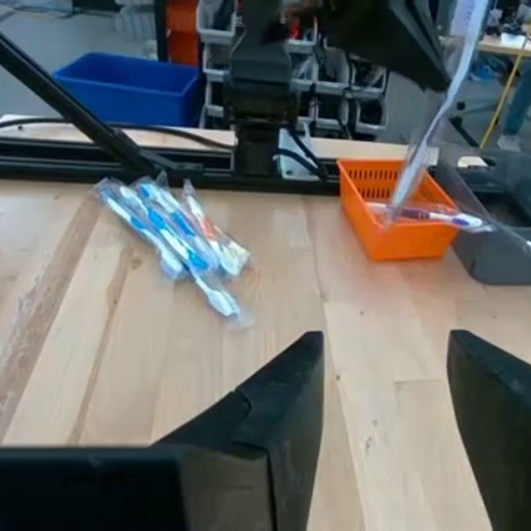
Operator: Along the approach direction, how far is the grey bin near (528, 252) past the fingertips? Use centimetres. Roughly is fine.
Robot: 39 centimetres
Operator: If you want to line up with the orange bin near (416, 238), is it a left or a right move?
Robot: right
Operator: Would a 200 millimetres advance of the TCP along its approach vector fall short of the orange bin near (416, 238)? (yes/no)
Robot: yes
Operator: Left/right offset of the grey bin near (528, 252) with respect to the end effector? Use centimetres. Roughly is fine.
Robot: right: 19 centimetres
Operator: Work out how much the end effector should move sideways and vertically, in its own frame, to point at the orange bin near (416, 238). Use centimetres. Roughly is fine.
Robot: right: 7 centimetres and down: 10 centimetres
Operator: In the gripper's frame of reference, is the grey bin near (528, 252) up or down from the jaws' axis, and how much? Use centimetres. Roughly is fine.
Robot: down: 11 centimetres
